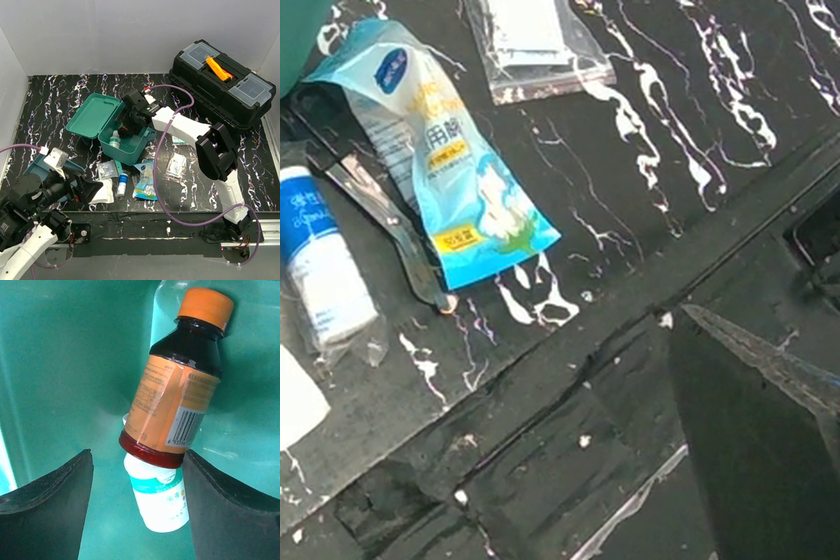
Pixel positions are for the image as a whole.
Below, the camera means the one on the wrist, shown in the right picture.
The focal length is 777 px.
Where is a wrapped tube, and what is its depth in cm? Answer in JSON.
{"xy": [315, 260], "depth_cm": 36.0}
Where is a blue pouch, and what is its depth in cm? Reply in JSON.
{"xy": [431, 148], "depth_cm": 39.9}
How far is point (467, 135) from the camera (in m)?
0.413
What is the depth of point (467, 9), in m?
0.486
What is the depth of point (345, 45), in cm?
41.6
